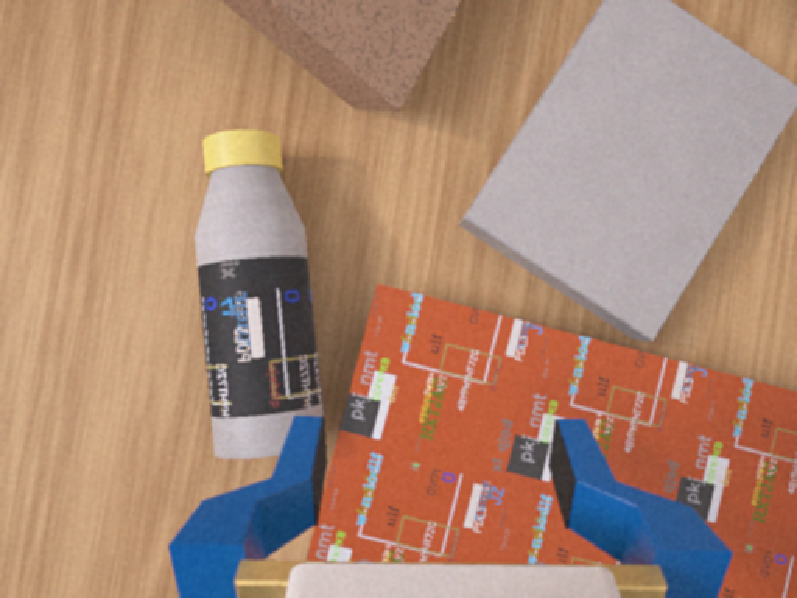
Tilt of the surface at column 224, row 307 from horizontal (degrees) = 25
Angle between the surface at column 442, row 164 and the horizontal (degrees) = 0
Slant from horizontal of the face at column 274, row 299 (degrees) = 26
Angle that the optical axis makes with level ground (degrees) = 86
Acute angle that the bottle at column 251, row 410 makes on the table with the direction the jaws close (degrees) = 84
